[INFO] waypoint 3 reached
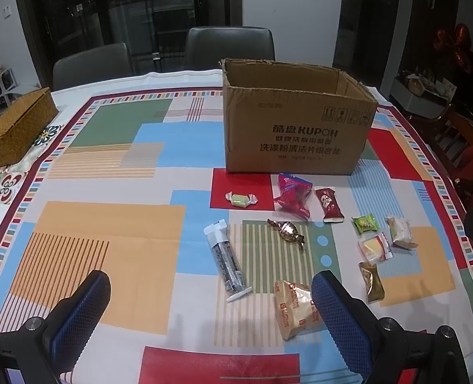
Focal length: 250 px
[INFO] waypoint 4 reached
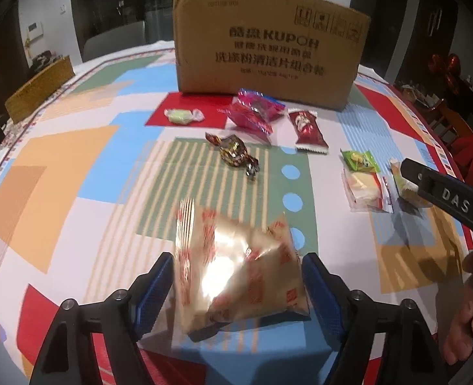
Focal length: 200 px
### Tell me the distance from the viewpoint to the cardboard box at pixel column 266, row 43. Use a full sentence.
The camera is separated from the cardboard box at pixel column 266, row 43 by 178 mm.

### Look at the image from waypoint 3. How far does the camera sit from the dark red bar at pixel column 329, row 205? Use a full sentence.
The dark red bar at pixel column 329, row 205 appears at a camera distance of 344 mm.

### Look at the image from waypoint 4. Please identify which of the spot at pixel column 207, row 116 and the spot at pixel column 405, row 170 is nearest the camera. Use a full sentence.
Between the spot at pixel column 207, row 116 and the spot at pixel column 405, row 170, the one closer to the camera is the spot at pixel column 405, row 170.

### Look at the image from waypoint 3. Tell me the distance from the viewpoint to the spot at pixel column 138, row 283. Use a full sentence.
The depth at the spot at pixel column 138, row 283 is 271 mm.

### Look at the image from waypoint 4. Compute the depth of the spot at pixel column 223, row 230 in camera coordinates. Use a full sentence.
The spot at pixel column 223, row 230 is at a depth of 98 mm.

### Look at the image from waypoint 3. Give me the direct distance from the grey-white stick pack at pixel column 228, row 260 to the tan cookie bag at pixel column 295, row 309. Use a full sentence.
The 3D distance between the grey-white stick pack at pixel column 228, row 260 and the tan cookie bag at pixel column 295, row 309 comes to 99 mm.

